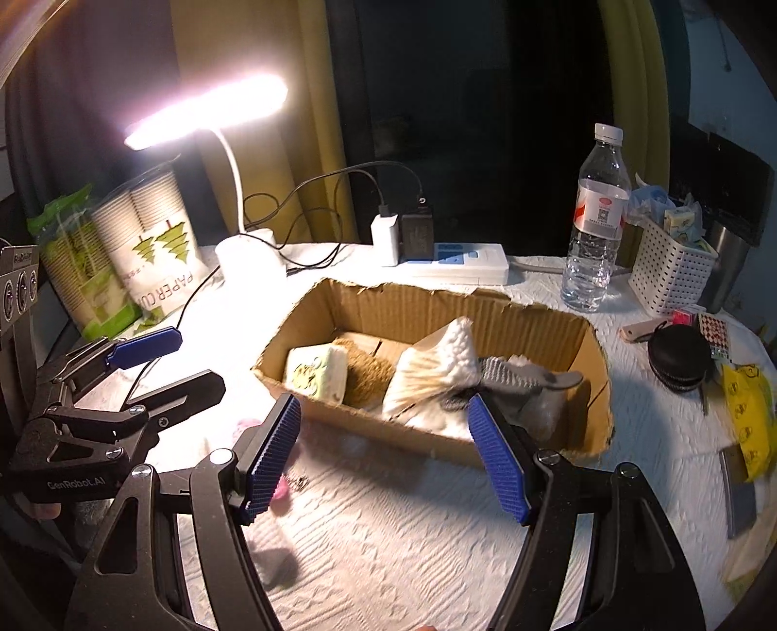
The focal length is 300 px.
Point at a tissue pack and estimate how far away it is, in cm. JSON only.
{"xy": [318, 372], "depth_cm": 21.6}
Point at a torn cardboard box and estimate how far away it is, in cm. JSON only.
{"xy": [427, 442], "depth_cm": 17.8}
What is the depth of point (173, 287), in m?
0.368
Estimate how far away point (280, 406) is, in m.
0.105
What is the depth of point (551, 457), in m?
0.071
